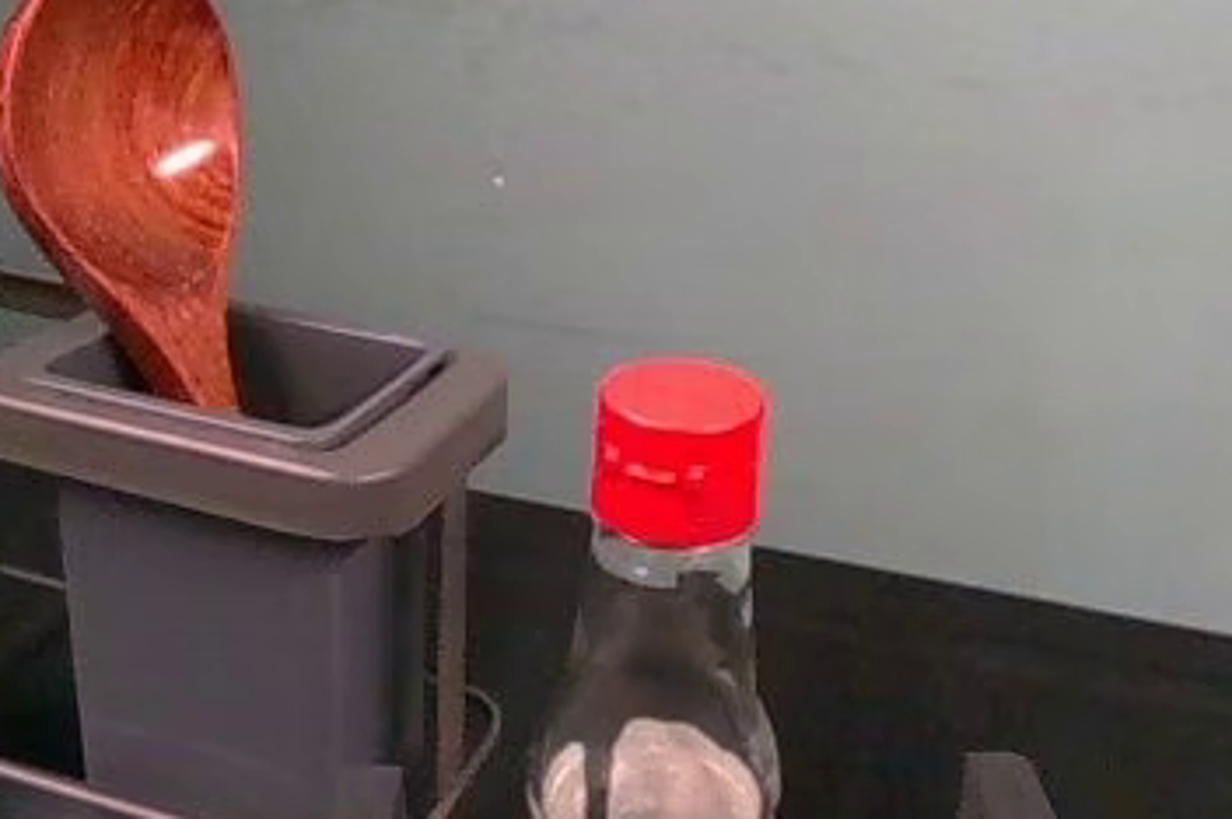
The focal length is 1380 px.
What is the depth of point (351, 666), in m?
0.244
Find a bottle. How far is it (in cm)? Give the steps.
Position in the image: (656, 750)
Edge pixels: (545, 731), (772, 740)
Size in the image = sqrt((772 - 545)^2 + (740 - 731)^2) = 227 px
Real size: about 4.0 cm
Distance = focal length * real size / size in the image = 1380 * 4.0 / 227 = 24.3 cm
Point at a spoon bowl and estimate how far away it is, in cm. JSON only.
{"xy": [113, 110], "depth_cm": 26.1}
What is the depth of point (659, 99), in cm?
79.0
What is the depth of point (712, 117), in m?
0.784
